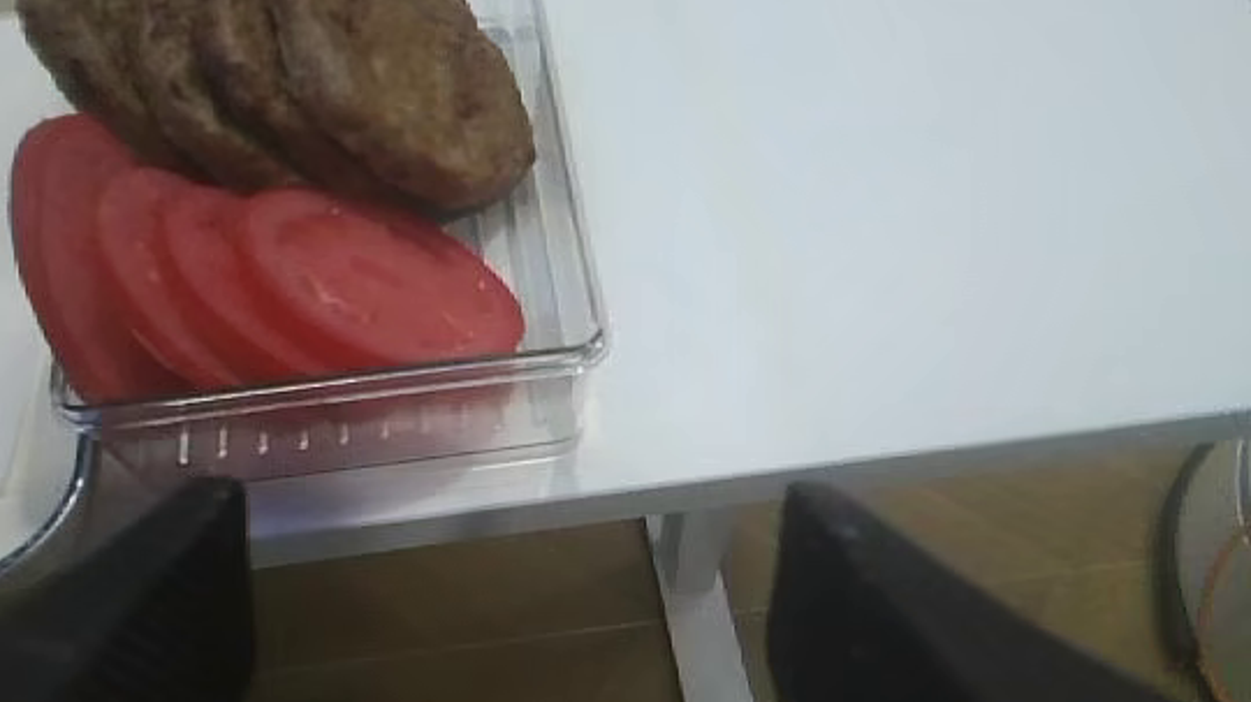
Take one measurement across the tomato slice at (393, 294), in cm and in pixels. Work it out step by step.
Physical size ≈ 7.7 cm
Opposite edges: (243, 260), (521, 323)
Apparent size = √((521 − 243)² + (323 − 260)²) = 285 px
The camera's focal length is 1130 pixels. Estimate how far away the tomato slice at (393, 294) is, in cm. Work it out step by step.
Distance = focal length × physical size / apparent size = 1130 × 7.7 / 285 = 30.5 cm
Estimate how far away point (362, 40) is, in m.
0.325
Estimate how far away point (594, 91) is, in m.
0.385
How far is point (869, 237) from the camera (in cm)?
34.6
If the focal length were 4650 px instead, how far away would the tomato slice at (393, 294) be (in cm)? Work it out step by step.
Distance = focal length × physical size / apparent size = 4650 × 7.7 / 285 = 125.6 cm
